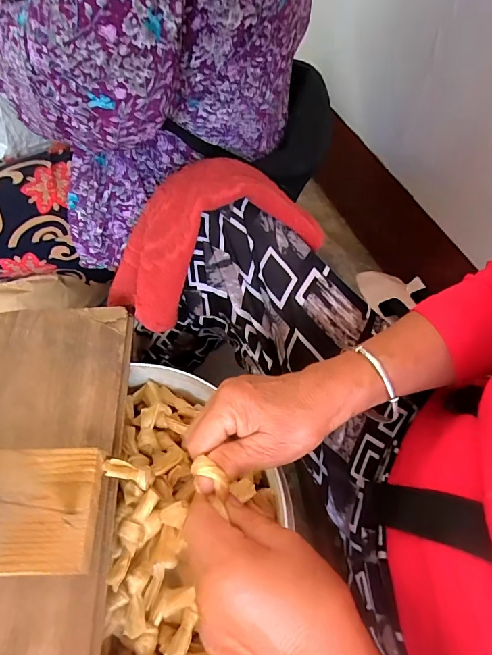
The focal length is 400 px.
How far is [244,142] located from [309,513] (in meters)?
0.433

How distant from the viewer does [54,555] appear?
291 mm

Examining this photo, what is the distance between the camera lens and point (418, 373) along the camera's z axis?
31.2 cm

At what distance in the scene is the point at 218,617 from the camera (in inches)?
8.50

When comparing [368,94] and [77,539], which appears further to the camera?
[368,94]

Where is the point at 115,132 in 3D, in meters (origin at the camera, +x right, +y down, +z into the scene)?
(-0.112, -0.166, 0.344)

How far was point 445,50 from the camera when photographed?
843 mm

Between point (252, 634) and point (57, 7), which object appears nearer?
point (252, 634)

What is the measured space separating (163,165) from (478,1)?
68.2 cm

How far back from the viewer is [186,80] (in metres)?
0.382

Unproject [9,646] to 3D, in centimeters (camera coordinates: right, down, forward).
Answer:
(-16.4, 22.1, 27.8)

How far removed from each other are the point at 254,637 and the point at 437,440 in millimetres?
200

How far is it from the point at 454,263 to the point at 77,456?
2.299 feet

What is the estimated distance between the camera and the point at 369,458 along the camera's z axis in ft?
1.202

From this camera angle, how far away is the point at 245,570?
218 mm

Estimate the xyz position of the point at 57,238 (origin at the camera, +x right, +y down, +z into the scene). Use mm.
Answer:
(-222, -106, 474)

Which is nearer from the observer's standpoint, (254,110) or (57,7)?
(57,7)

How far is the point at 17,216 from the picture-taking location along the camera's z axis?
456mm

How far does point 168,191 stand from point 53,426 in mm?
242

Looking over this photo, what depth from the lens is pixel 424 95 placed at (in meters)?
1.013

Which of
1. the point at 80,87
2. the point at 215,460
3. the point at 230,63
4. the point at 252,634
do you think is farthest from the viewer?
the point at 230,63

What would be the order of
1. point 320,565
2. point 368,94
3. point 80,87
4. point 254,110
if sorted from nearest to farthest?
point 320,565
point 80,87
point 254,110
point 368,94

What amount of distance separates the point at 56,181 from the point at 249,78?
0.815 feet
